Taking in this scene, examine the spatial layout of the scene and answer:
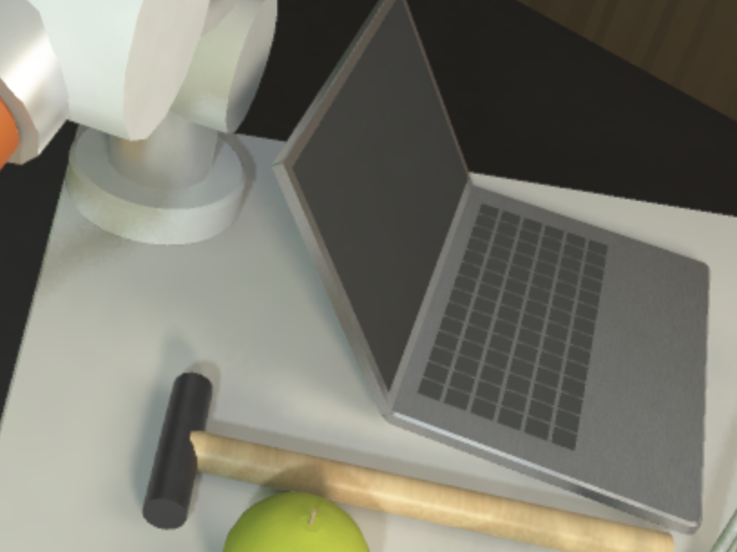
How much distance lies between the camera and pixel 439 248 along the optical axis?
96.9cm

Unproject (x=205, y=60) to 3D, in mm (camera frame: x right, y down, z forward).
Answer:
(-113, -151, 837)

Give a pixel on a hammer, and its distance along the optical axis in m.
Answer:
[370, 489], 0.752 m

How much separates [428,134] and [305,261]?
0.148m

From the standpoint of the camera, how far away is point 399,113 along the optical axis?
93.8 centimetres

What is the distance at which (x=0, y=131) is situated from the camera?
46.9 cm

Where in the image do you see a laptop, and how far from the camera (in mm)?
(495,295), 956 mm

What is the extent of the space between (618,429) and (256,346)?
0.258 m

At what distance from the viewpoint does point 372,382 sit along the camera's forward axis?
0.814 m

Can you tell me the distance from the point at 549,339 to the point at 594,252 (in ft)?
0.458

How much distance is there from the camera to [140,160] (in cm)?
90.8

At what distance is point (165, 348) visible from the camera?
83.6cm

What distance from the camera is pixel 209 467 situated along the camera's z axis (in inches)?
29.22

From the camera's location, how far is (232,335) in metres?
0.864

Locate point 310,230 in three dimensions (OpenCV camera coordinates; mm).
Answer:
(-36, -28, 759)

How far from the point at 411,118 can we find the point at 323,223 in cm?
21.8
